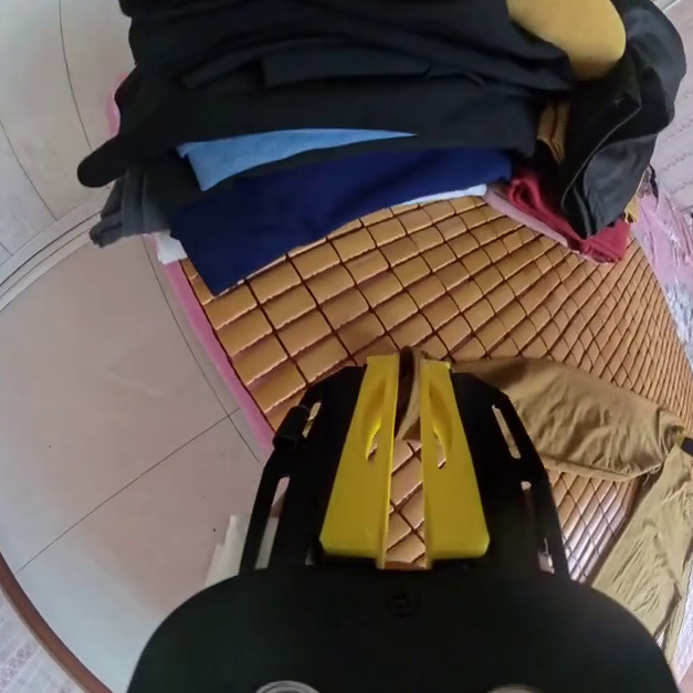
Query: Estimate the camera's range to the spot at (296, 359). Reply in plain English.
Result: The spot at (296, 359) lies at roughly 256 millimeters from the camera.
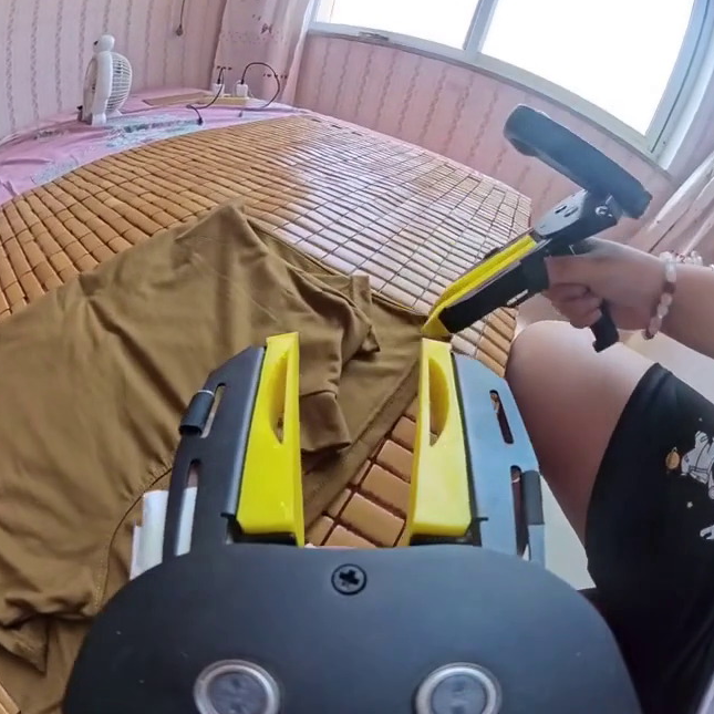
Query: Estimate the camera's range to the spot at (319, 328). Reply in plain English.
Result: The spot at (319, 328) lies at roughly 284 millimeters from the camera.
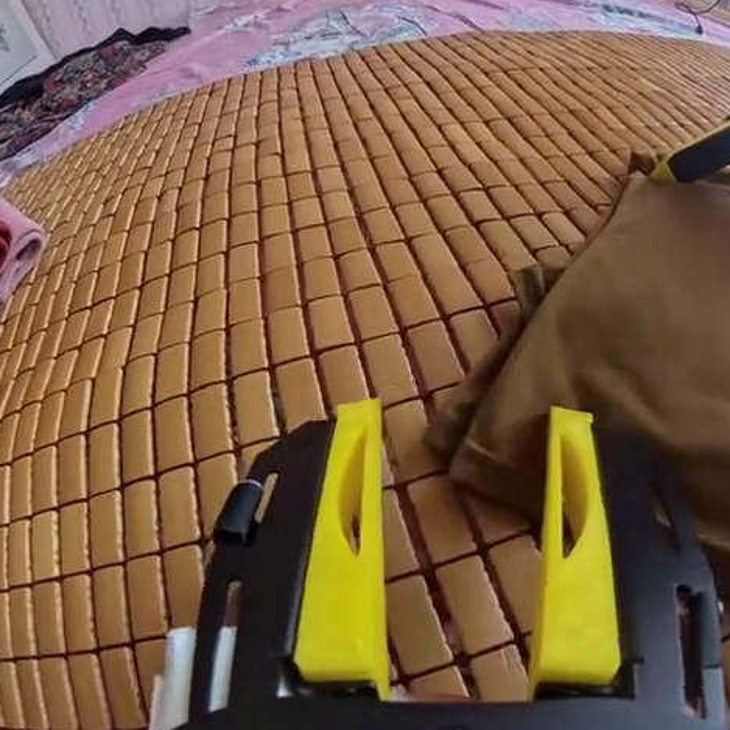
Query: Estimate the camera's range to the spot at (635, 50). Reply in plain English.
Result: The spot at (635, 50) lies at roughly 526 millimeters from the camera.
